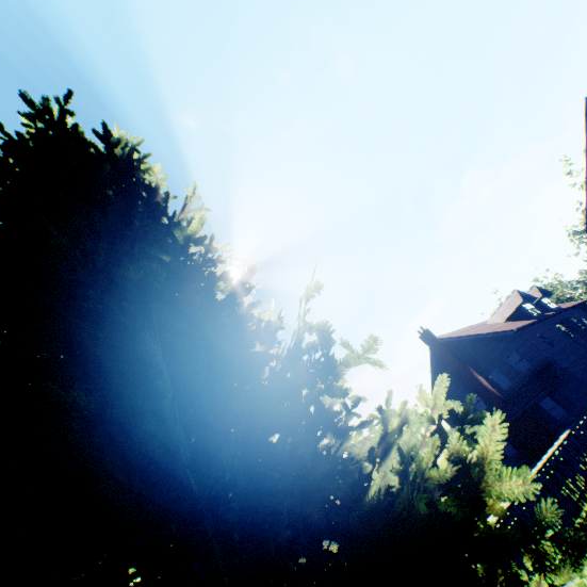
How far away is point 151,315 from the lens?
3011 mm

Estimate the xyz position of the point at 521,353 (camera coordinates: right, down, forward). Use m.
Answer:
(16.69, 4.41, 24.13)

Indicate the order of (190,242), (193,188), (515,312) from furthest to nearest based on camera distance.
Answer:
(515,312) > (193,188) > (190,242)

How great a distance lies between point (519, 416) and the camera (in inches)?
944

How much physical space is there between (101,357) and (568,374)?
2819 centimetres

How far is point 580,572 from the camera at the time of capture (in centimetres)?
634

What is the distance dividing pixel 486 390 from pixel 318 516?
94.5 ft

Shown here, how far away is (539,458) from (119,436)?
96.8 feet

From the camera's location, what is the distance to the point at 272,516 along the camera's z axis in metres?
1.96

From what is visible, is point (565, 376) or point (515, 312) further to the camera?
point (515, 312)

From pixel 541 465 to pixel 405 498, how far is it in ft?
57.2

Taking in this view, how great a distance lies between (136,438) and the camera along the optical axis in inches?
69.0

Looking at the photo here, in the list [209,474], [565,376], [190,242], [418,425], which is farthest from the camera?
[565,376]

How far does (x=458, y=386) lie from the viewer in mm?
28123

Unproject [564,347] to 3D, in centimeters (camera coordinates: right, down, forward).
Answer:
(2073, 421, 2515)

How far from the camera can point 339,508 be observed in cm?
286

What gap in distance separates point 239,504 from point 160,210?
459 centimetres

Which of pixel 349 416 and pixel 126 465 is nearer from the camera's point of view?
pixel 126 465

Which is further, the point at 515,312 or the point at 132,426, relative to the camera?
the point at 515,312

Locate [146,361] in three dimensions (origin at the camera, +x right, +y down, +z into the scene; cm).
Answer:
(-126, 60, 297)

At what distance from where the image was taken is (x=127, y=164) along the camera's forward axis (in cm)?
490

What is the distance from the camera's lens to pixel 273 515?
6.43ft

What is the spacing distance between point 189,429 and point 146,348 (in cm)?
190
